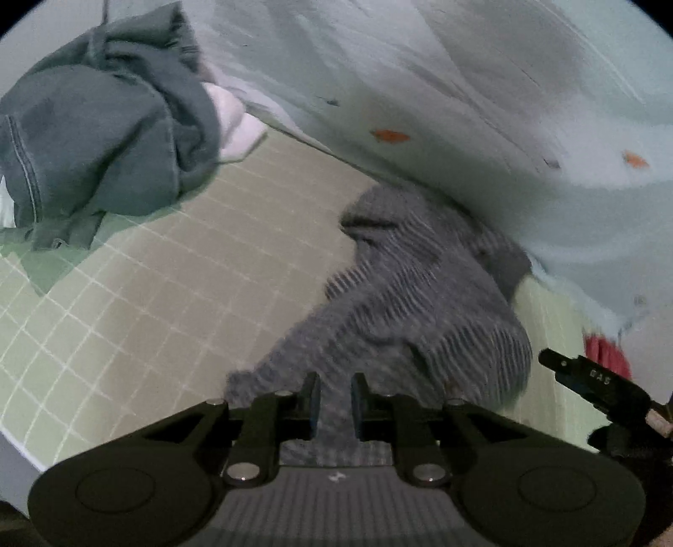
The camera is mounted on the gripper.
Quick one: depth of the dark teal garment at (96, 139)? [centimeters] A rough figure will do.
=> Depth: 22 centimeters.
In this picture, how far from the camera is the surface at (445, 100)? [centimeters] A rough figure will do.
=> Looks like 40 centimeters.
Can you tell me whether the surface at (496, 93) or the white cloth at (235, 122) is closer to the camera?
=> the surface at (496, 93)
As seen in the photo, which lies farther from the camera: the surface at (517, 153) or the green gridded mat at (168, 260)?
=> It's the surface at (517, 153).
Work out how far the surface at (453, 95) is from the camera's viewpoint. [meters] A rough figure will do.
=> 0.39 meters from the camera.
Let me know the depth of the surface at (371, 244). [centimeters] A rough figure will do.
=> 42 centimeters or so.
